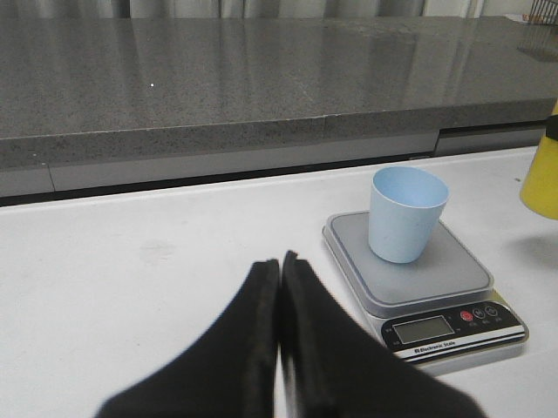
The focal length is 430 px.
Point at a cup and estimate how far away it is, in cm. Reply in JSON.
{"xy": [410, 196], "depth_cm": 45.6}
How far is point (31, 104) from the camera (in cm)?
58.7
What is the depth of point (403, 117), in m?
0.66
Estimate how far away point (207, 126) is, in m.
0.57
